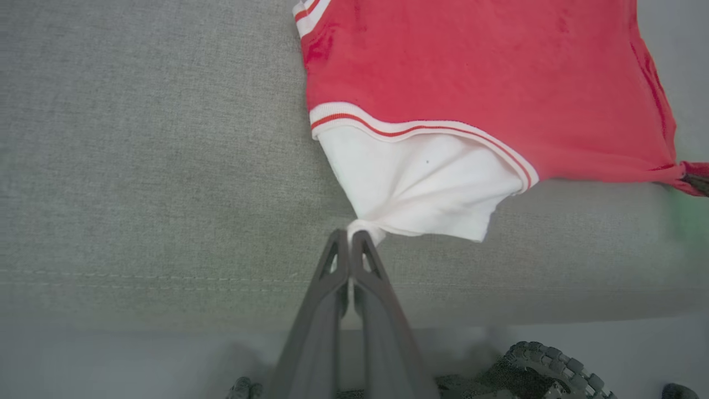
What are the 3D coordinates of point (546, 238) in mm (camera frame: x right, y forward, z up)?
(161, 225, -24)

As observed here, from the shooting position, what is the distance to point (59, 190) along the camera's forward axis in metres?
0.15

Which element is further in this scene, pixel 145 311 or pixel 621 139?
pixel 621 139

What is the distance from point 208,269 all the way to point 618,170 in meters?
0.35

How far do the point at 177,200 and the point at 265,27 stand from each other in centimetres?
13.1

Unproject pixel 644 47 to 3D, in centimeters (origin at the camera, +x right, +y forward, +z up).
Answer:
(31.4, 27.5, 17.7)

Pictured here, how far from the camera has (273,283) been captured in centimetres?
17.6

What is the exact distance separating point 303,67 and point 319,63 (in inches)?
0.56

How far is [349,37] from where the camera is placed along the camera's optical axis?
18.7 cm

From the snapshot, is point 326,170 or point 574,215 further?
point 574,215

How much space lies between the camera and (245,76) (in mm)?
177

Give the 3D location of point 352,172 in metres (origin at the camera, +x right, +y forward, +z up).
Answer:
(-0.002, 0.157, 0.022)

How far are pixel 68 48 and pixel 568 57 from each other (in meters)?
0.39

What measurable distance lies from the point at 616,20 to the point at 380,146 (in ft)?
1.06

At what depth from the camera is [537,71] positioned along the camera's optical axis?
0.23 meters

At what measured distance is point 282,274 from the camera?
17.7 centimetres

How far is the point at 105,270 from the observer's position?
0.15 metres

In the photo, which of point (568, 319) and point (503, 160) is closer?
point (503, 160)

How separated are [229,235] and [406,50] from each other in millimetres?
180

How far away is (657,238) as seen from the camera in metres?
0.27

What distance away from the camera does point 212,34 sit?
17.7cm
